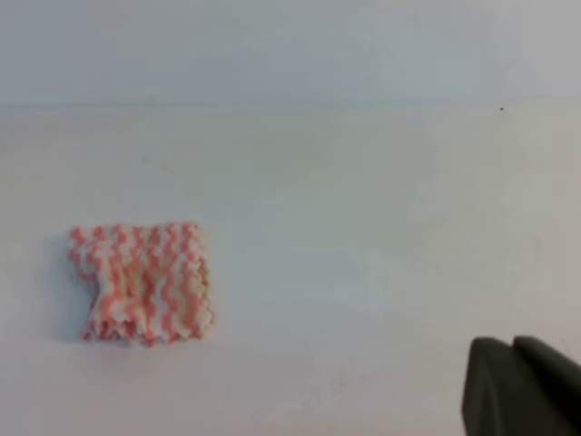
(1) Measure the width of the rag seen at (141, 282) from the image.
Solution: roughly 3.0 inches
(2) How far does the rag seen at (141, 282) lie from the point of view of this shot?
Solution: roughly 15.0 inches
